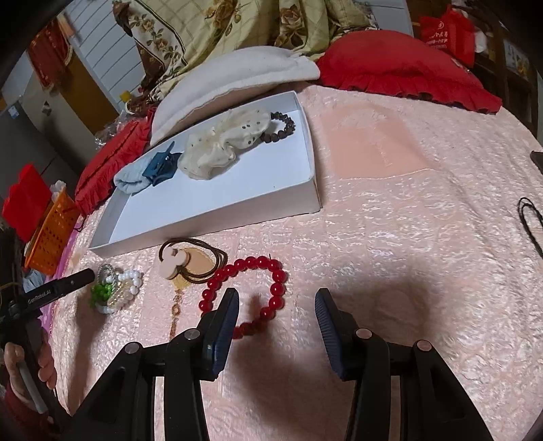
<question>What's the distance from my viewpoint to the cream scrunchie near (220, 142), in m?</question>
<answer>0.218 m</answer>
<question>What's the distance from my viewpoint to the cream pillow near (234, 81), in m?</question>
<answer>0.290 m</answer>
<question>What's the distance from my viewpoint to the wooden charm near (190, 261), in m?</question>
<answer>0.181 m</answer>
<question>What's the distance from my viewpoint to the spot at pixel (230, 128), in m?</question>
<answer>0.224 m</answer>
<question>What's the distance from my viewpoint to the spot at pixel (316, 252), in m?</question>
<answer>0.145 m</answer>
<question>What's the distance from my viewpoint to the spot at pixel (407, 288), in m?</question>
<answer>0.109 m</answer>
